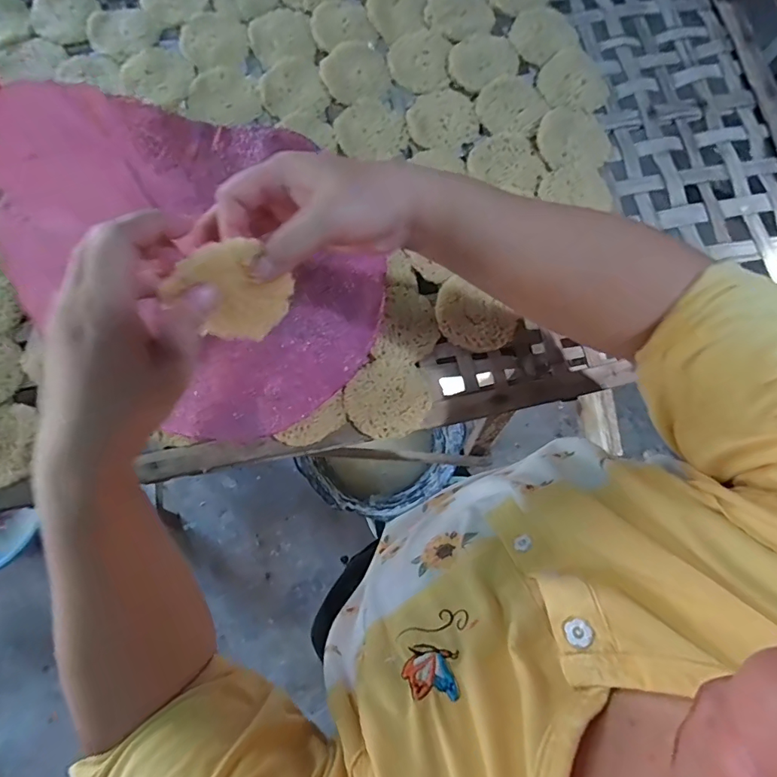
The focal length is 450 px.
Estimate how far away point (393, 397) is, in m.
0.412
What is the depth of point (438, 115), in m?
0.485
